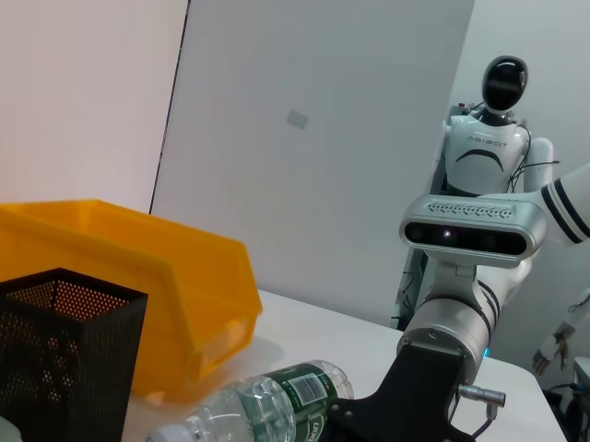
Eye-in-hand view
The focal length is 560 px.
Measured point to point, the surface at (x=91, y=330) and the yellow bin at (x=139, y=276) are thirteen centimetres apart.
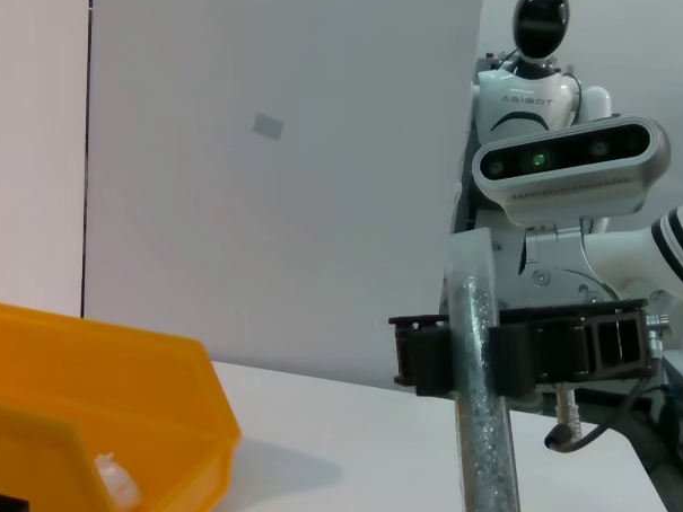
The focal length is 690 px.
Measured point to point, the surface at (x=676, y=37) and the surface at (x=69, y=359) are two hundred forty-seven centimetres apart.
